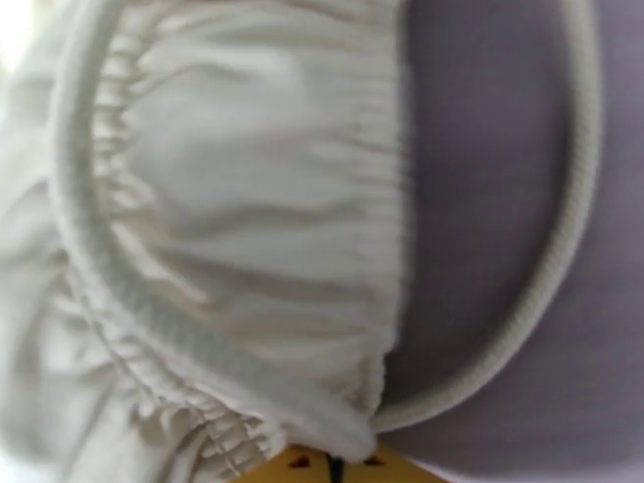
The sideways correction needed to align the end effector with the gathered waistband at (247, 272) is 2.1cm left.
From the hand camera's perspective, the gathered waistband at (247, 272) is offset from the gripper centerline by 4.5cm up.
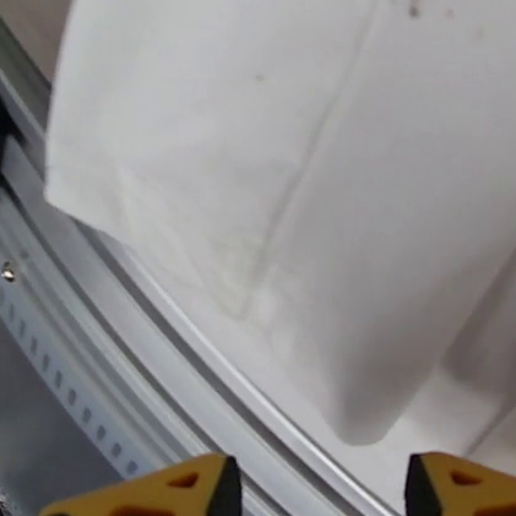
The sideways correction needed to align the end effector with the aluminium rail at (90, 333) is 10.0cm left.
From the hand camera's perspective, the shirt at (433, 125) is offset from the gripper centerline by 5.6cm up.
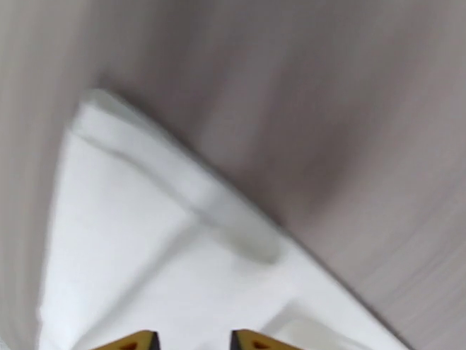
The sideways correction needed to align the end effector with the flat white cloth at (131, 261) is 4.4cm left.
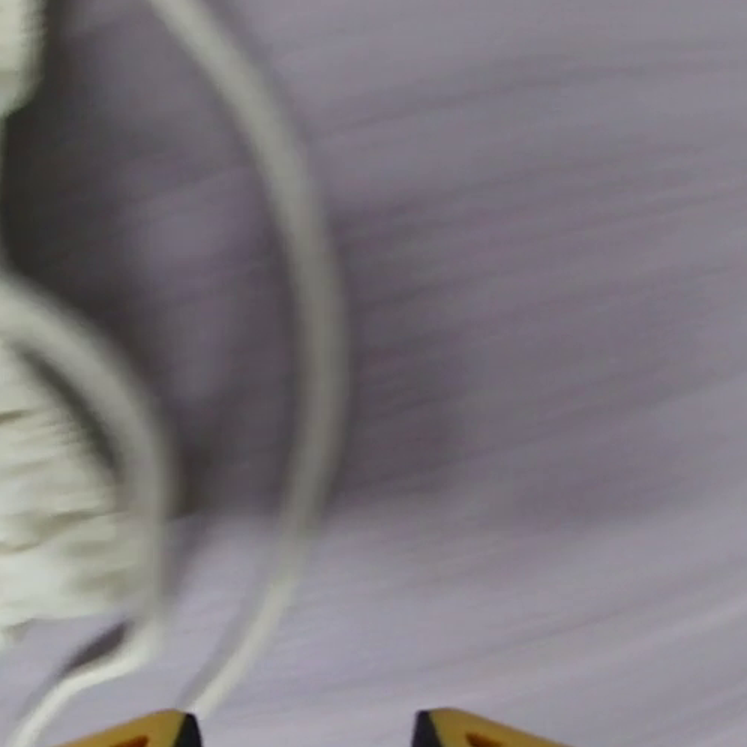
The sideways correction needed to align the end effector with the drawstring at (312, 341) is 0.4cm left.
